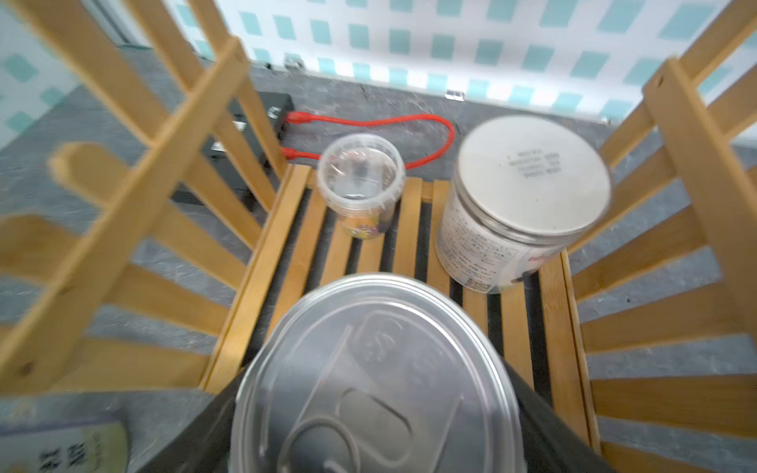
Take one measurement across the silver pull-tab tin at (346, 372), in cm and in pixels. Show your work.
Physical size: about 7.5 cm
Opposite edges: (246, 372), (507, 372)
Apparent size = 507 - 246 = 261 px
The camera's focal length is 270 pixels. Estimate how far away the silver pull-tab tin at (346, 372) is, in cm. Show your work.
Depth = focal length * physical size / apparent size = 270 * 7.5 / 261 = 7.8 cm
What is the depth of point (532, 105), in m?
0.397
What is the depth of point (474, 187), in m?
0.154
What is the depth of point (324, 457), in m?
0.071
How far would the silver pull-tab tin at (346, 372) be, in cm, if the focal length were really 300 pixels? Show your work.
Depth = focal length * physical size / apparent size = 300 * 7.5 / 261 = 8.6 cm
